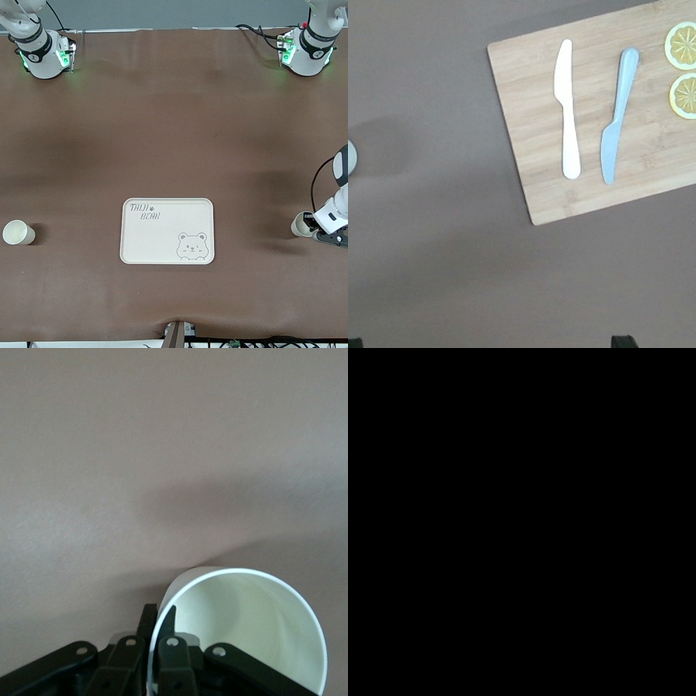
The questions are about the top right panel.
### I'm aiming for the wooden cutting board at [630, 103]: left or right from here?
Right!

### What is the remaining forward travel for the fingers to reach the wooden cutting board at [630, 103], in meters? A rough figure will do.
That'd be 0.38 meters.

